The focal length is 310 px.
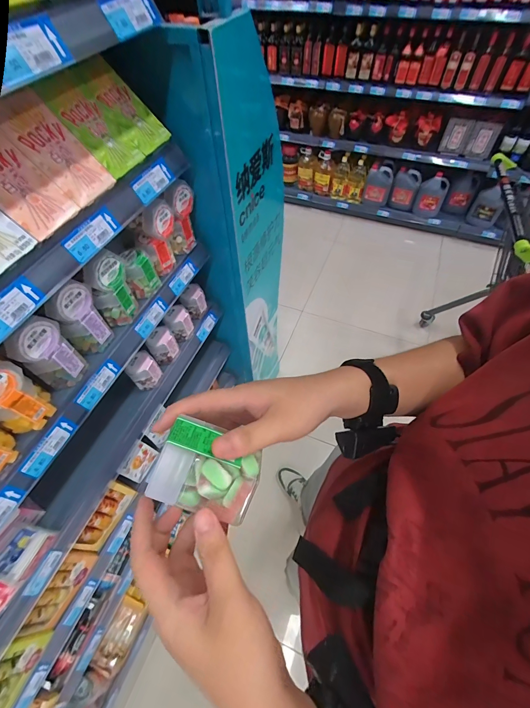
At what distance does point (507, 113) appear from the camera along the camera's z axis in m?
1.724

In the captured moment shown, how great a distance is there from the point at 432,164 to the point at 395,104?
46.1 cm

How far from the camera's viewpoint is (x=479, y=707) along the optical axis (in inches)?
7.59

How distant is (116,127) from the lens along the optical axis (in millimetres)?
516

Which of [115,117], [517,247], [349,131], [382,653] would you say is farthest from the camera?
[349,131]

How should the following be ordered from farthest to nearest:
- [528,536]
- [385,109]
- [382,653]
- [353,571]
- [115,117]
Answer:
1. [385,109]
2. [115,117]
3. [353,571]
4. [382,653]
5. [528,536]

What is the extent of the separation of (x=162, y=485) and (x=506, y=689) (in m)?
0.252

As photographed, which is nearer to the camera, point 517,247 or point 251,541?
point 517,247

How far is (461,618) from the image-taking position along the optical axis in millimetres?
227

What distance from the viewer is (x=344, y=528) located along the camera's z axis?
1.173 feet

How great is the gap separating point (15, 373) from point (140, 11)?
542mm

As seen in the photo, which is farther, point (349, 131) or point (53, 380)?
point (349, 131)

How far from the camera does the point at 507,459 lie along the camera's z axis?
226 millimetres

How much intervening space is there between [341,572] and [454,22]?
2394mm

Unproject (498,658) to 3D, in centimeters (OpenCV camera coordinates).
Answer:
(14.5, 19.0, 19.3)

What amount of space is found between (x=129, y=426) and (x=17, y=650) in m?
0.489

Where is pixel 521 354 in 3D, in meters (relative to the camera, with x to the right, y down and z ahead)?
(0.219, 0.001, 0.265)

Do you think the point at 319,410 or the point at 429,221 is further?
the point at 429,221

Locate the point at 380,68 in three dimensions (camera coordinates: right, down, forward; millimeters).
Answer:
(750, -1858, 2021)

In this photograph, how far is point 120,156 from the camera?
51.2 centimetres

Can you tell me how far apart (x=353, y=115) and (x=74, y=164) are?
2.535 m

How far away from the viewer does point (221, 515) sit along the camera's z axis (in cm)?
26.0

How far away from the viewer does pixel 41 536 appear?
2.021ft
